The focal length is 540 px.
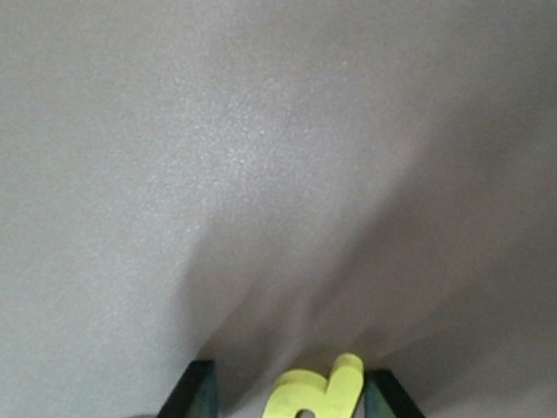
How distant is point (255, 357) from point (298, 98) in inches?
2.93

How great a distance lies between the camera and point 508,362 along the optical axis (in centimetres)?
14.0

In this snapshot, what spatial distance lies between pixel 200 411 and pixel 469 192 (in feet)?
0.30

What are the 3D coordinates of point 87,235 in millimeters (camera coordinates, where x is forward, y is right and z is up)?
(157, -54, -7)

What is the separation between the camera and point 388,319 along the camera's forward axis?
14.4 centimetres

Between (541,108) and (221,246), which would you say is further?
(221,246)

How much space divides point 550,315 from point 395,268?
43 mm

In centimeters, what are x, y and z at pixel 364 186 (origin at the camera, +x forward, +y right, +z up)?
(13.7, 2.3, 0.6)

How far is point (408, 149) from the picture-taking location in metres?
0.13

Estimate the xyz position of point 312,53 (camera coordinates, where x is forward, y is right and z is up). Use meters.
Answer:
(0.132, 0.009, 0.039)

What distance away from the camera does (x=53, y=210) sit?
0.516 feet

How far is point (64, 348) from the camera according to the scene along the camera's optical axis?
0.17m

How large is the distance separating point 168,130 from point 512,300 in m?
0.10

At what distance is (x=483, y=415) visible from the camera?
0.477 feet

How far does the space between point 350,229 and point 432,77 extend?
0.144 feet

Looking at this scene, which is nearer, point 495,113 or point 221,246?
point 495,113

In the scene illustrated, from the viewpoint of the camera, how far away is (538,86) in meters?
0.12

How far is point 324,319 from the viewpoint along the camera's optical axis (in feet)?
0.49

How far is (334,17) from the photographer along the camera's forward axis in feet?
0.42

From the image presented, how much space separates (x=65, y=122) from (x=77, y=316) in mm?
57
